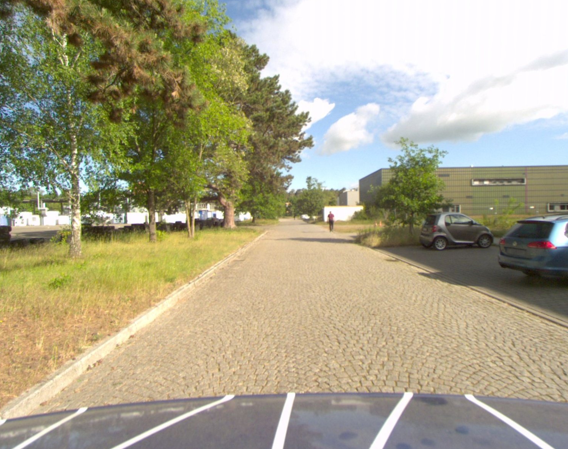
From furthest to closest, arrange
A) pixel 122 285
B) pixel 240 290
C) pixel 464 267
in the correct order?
1. pixel 464 267
2. pixel 240 290
3. pixel 122 285

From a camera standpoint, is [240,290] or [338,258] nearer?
[240,290]

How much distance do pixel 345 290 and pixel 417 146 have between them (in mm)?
12338

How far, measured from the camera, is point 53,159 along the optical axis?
12326 mm

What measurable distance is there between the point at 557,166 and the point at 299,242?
72878mm

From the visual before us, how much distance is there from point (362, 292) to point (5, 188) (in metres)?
10.3

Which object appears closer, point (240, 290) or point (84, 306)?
point (84, 306)

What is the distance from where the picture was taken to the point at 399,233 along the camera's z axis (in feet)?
68.0

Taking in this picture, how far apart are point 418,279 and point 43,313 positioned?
7.83 m

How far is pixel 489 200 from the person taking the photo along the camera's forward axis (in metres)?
68.3

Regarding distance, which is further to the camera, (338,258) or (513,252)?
(338,258)

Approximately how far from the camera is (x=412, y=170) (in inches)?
695

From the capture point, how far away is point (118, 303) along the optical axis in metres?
5.84

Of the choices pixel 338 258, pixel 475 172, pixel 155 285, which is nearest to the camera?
pixel 155 285

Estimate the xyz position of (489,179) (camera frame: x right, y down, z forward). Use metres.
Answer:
(41.32, -9.07, 68.34)

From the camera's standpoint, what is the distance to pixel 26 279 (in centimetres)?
749

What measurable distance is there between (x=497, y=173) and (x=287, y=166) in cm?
5679

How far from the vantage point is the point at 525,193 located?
6814cm

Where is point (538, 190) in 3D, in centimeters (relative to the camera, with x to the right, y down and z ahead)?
(5107, -679, 6799)

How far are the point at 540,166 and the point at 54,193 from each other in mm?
82148

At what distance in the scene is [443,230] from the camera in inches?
554

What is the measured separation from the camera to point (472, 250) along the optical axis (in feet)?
46.5

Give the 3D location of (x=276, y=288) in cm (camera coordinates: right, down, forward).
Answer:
(-15, 145, 792)
